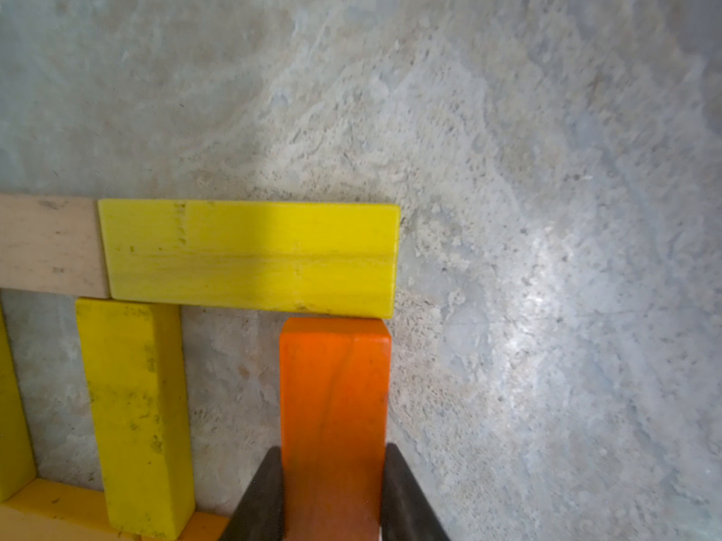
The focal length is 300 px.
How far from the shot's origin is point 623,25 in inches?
3.23

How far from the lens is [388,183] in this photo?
0.294ft

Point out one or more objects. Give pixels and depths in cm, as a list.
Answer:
- tan block [4, 241]: 8.9 cm
- flat yellow block [251, 254]: 8.5 cm
- orange block [333, 389]: 7.8 cm

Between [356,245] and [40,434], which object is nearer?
[356,245]

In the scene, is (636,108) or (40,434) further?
(40,434)

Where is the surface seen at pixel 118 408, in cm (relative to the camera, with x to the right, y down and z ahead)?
(-8.3, 4.4, 9.6)

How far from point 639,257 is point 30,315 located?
20.5cm

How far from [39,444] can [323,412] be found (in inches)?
5.54

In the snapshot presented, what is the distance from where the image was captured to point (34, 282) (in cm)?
9.0

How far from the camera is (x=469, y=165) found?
0.289ft

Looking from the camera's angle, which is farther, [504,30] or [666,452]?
[666,452]

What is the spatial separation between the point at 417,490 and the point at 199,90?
0.116 m

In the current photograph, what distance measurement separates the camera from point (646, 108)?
0.085m

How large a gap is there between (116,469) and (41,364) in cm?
5.1

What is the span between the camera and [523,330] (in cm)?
9.7

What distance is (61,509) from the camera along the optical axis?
0.111m

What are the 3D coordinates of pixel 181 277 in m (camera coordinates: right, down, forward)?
(-0.054, 0.002, 0.087)

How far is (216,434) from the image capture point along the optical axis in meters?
0.108
